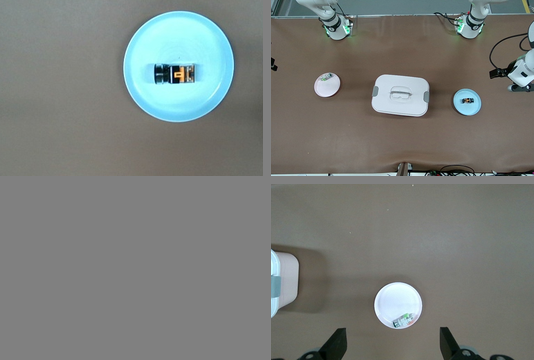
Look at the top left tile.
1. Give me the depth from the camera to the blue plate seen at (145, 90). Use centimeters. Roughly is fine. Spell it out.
Forty-eight centimetres.
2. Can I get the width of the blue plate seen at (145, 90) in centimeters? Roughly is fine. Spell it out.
Nineteen centimetres.
